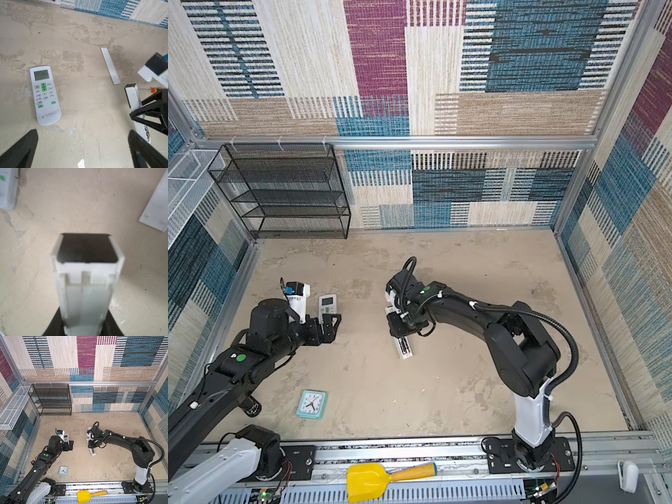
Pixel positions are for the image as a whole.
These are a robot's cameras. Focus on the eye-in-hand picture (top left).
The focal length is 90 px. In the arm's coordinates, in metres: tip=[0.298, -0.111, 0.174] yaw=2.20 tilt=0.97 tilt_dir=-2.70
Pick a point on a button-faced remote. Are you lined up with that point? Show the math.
Button-faced remote: at (44, 94)
Where the gripper would land if it went straight down: (64, 134)
Gap right in the picture ~ -0.057 m
Gap up in the picture ~ 0.085 m
Picture right, in the arm's axes = (cos(yaw), sin(yaw)) = (cos(2.20), sin(2.20)) = (-0.589, 0.808)
Picture up, in the arm's axes = (-sin(yaw), cos(yaw)) = (-0.808, -0.589)
Move = gap right * picture right + gap up * picture up = -0.057 * (-0.589, 0.808) + 0.085 * (-0.808, -0.589) = (-0.035, -0.096) m
Target = tip + move = (0.298, -0.111) + (-0.035, -0.096) = (0.263, -0.207) m
Distance to move = sqrt((-0.035)**2 + (-0.096)**2) = 0.102 m
Lined up (within 0.02 m)? 0.102 >= 0.02, so no
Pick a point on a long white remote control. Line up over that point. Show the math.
Long white remote control: at (133, 98)
Where the gripper would land if it went straight down: (64, 134)
Gap right in the picture ~ 0.149 m
Gap up in the picture ~ 0.069 m
Picture right, in the arm's axes = (cos(yaw), sin(yaw)) = (cos(2.20), sin(2.20)) = (-0.589, 0.808)
Picture up, in the arm's axes = (-sin(yaw), cos(yaw)) = (-0.808, -0.589)
Move = gap right * picture right + gap up * picture up = 0.149 * (-0.589, 0.808) + 0.069 * (-0.808, -0.589) = (-0.144, 0.080) m
Target = tip + move = (0.298, -0.111) + (-0.144, 0.080) = (0.154, -0.031) m
Distance to move = sqrt((-0.144)**2 + 0.080**2) = 0.165 m
Lined up before the move (within 0.02 m)? 0.165 >= 0.02, so no
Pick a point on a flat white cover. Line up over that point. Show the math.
Flat white cover: at (110, 66)
Where the gripper would land if it went straight down: (64, 134)
Gap right in the picture ~ 0.155 m
Gap up in the picture ~ 0.213 m
Picture right, in the arm's axes = (cos(yaw), sin(yaw)) = (cos(2.20), sin(2.20)) = (-0.589, 0.808)
Picture up, in the arm's axes = (-sin(yaw), cos(yaw)) = (-0.808, -0.589)
Move = gap right * picture right + gap up * picture up = 0.155 * (-0.589, 0.808) + 0.213 * (-0.808, -0.589) = (-0.263, 0.000) m
Target = tip + move = (0.298, -0.111) + (-0.263, 0.000) = (0.035, -0.111) m
Distance to move = sqrt((-0.263)**2 + 0.000**2) = 0.263 m
Lined up before the move (within 0.02 m)? 0.263 >= 0.02, so no
